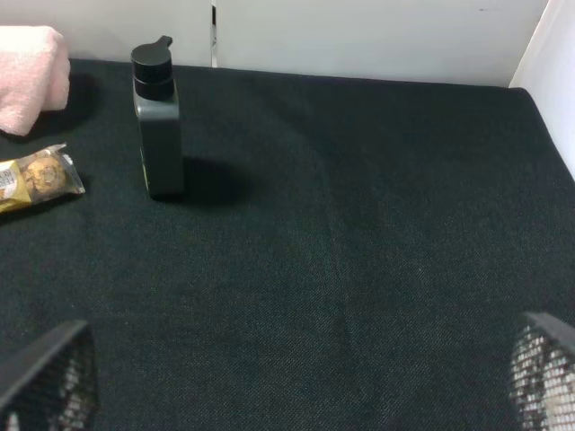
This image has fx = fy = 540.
[INFO] the bottle at (156, 103) width, estimated: 3.4 cm
[INFO] the bottle at (156, 103) max extent: 13.7 cm
